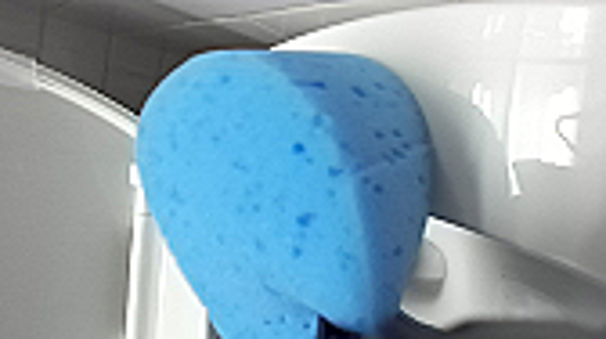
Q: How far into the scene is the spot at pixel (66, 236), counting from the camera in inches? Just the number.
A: 10.2
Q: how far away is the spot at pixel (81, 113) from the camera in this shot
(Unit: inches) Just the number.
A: 9.8
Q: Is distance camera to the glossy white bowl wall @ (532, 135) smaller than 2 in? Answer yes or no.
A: No.
